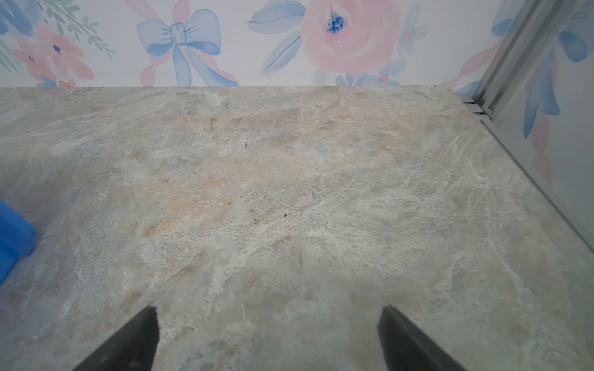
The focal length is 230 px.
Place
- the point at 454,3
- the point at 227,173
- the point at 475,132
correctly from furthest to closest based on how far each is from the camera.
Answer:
1. the point at 454,3
2. the point at 475,132
3. the point at 227,173

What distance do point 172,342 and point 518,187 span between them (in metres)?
0.343

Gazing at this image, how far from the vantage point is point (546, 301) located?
19.1 centimetres

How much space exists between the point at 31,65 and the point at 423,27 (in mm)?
690

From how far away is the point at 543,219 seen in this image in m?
0.240

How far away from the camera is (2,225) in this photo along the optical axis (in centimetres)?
16.4

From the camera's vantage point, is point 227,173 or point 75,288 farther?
point 227,173

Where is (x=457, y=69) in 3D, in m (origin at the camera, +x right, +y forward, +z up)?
(0.251, 0.403, 0.172)

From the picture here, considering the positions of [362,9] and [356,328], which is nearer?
[356,328]

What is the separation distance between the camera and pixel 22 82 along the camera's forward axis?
0.409 metres

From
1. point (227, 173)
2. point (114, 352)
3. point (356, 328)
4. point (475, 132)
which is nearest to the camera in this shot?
point (114, 352)

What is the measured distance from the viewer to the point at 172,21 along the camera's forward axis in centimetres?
35.3

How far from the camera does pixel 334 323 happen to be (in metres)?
0.171

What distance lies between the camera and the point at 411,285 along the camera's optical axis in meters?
0.193

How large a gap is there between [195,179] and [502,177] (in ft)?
1.089

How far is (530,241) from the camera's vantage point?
22.4cm

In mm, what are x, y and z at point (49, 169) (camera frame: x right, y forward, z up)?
(-311, 258, 19)

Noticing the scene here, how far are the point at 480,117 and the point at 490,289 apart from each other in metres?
0.284

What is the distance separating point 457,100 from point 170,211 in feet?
1.378

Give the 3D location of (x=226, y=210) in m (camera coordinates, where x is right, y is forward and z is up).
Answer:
(-0.073, 0.230, -0.024)

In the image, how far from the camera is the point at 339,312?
6.92 inches

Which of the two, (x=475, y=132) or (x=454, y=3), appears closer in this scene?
(x=475, y=132)

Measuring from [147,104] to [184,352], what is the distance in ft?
1.172
